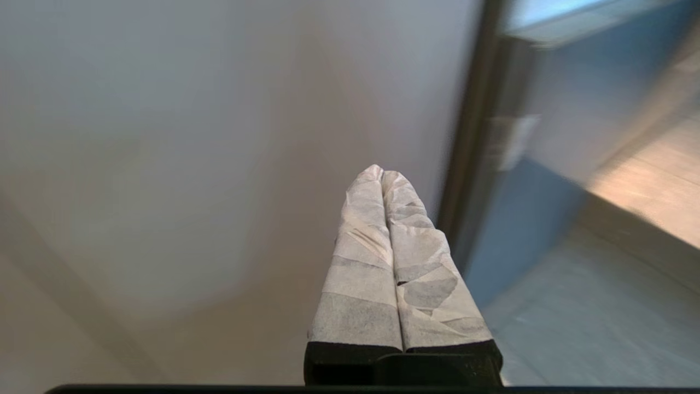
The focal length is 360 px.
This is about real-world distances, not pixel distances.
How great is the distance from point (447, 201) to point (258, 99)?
472 mm

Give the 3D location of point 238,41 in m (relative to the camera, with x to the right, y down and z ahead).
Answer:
(-0.097, -0.138, 0.309)

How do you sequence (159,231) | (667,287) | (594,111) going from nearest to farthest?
(159,231), (594,111), (667,287)

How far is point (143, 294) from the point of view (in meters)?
0.400

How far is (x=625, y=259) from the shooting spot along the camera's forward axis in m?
1.152

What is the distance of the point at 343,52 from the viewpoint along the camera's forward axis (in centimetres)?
38.0

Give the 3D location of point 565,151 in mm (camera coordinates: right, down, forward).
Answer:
(424, -96, 697)

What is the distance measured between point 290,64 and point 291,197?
0.547 ft

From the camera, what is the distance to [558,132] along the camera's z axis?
2.027ft

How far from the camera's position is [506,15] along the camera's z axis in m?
0.476

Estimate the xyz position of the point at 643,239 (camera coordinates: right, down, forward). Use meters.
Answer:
(1.011, 0.135, 1.211)

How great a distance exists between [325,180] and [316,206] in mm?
41

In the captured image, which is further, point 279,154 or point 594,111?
point 594,111

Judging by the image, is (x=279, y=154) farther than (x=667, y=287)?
No

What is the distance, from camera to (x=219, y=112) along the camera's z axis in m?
0.334

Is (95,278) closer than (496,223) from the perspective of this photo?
Yes

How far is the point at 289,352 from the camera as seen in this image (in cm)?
68.6

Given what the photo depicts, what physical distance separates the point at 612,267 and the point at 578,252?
0.101 meters

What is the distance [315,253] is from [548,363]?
756 millimetres

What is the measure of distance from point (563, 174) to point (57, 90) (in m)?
0.845

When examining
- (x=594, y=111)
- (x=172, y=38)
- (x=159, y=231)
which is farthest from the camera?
(x=594, y=111)

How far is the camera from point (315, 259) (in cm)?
56.1

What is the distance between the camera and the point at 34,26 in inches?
9.00
